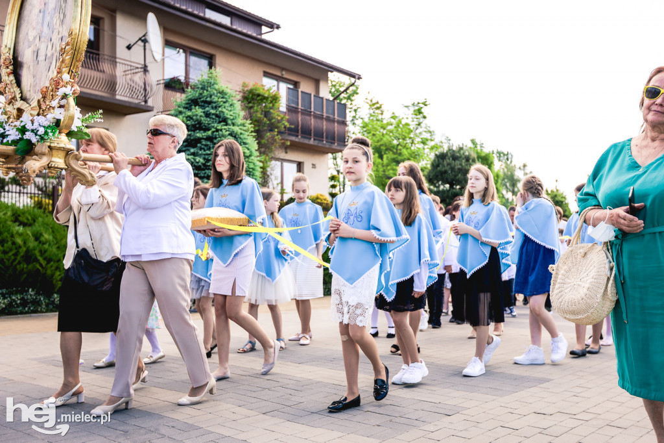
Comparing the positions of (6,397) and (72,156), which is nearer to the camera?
(72,156)

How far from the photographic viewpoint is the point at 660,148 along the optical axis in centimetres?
322

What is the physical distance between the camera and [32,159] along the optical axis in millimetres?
3514

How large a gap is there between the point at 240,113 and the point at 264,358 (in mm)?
13254

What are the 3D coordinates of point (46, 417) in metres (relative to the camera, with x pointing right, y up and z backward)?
(-2.21, -1.51, -4.50)

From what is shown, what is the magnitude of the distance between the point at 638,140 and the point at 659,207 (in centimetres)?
49

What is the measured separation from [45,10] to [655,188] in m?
3.77

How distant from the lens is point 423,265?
6.05 metres

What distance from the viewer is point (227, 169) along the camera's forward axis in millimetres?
6227

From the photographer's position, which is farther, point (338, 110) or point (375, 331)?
point (338, 110)

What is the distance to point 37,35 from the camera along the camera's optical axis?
373 centimetres

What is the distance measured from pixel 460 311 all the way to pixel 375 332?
2.48 metres

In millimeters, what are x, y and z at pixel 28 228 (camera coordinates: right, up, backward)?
(-5725, -129, -10992)

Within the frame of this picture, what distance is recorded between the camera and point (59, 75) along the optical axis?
3494 mm

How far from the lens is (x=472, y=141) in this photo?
66.2m

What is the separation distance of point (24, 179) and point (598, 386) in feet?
17.7

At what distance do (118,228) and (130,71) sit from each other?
15.0 m

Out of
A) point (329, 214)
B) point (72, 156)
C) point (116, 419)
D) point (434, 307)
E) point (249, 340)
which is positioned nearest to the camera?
point (72, 156)

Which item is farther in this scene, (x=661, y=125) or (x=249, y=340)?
(x=249, y=340)

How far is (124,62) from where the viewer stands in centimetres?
1856

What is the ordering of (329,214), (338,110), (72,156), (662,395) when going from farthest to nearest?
1. (338,110)
2. (329,214)
3. (72,156)
4. (662,395)

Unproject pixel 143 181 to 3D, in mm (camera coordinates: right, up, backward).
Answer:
(-1539, 326, -4754)

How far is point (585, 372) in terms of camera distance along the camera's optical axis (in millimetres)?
6512
